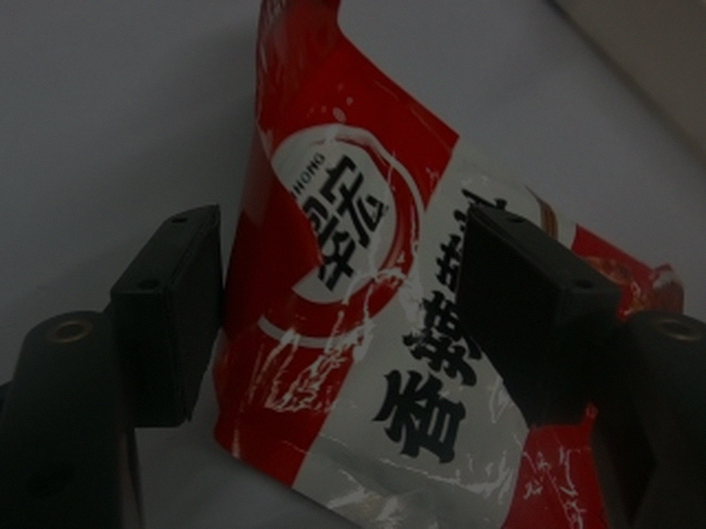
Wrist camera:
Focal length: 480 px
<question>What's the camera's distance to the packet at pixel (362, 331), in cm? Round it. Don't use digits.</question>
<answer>fifteen centimetres</answer>
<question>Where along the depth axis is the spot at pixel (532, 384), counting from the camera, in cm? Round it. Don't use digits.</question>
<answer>nine centimetres</answer>
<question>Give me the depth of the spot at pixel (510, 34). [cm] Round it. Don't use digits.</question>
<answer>twenty-six centimetres</answer>
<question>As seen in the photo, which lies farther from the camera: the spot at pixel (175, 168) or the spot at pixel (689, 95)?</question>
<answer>the spot at pixel (689, 95)</answer>
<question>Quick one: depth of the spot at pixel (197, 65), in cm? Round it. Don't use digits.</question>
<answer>eighteen centimetres</answer>
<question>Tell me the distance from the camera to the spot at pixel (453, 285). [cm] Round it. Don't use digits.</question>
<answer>seventeen centimetres</answer>
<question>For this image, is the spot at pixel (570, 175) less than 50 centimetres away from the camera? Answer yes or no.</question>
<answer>yes</answer>
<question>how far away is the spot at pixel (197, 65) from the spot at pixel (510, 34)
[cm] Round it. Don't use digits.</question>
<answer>seventeen centimetres</answer>
